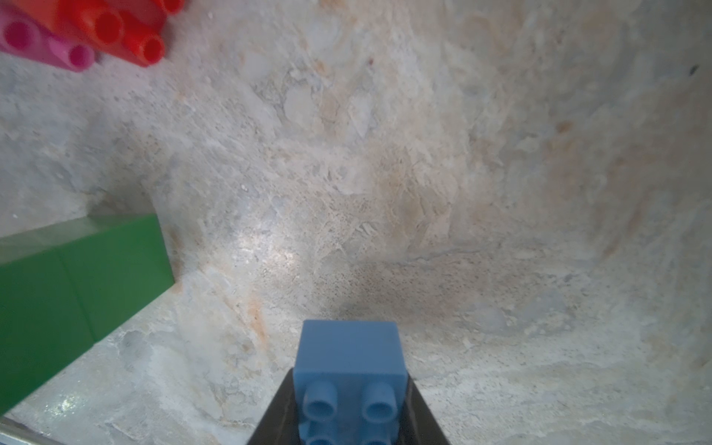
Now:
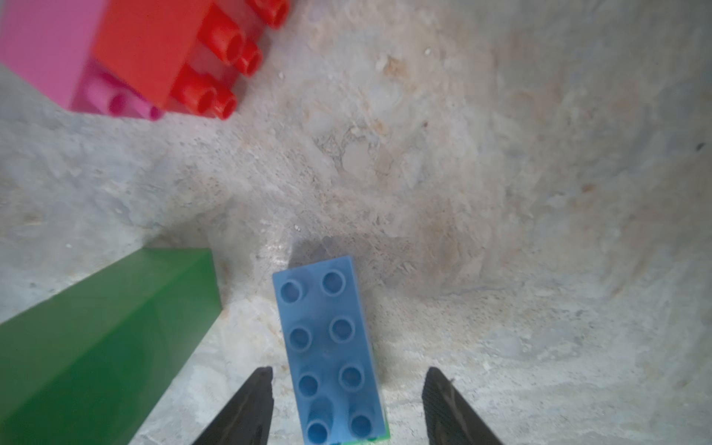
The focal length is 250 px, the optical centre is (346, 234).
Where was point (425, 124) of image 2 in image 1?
[370, 61]
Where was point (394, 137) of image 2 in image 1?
[338, 78]
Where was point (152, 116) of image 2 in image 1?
[75, 62]
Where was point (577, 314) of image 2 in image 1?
[566, 279]
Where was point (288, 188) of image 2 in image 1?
[230, 143]
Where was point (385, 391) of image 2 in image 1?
hidden
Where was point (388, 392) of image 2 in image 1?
hidden
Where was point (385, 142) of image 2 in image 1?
[328, 85]
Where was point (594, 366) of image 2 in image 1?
[592, 342]
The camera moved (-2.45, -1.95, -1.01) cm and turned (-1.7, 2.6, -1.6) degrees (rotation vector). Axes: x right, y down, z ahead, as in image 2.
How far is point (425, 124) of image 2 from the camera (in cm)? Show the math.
In image 1: (370, 61)
Lens distortion: small, but non-square pixels can throw off triangulation
Estimated depth: about 9.8 cm
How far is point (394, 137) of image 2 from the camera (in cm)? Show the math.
In image 1: (338, 78)
Lens distortion: small, but non-square pixels can throw off triangulation
Estimated depth: about 9.9 cm
